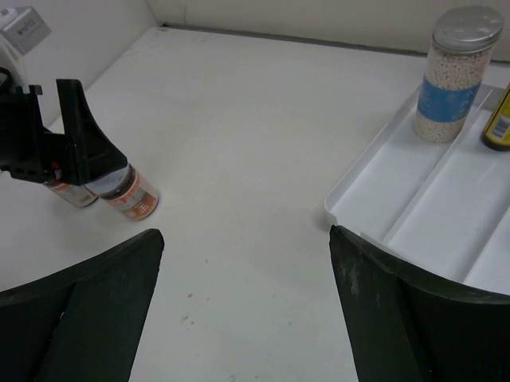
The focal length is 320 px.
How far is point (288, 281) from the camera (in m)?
0.370
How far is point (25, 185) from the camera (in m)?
0.599
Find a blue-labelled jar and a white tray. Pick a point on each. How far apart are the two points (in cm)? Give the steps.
Blue-labelled jar: at (466, 35), depth: about 29.3 cm
White tray: at (431, 202), depth: about 37.1 cm
Offset across the image: about 16.0 cm
Depth offset = 37.1 - 29.3 = 7.8 cm
Total distance = sqrt(offset across the image^2 + depth offset^2) = sqrt(16.0^2 + 7.8^2) = 17.8 cm
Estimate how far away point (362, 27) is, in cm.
54.4
